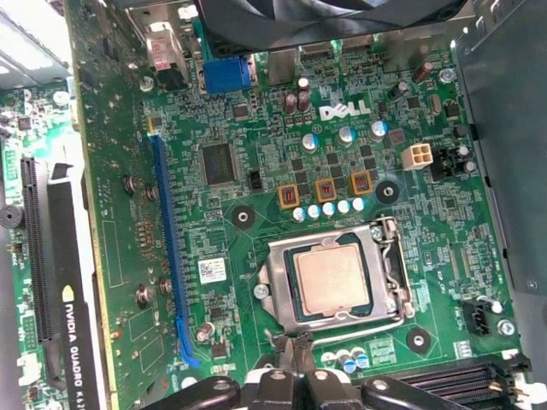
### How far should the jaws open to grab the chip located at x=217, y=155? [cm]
1.5 cm

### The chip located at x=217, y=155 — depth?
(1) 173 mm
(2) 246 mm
1

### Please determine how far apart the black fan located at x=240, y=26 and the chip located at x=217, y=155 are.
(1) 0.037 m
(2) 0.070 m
2

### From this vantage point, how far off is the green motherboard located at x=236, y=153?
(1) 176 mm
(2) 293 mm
1

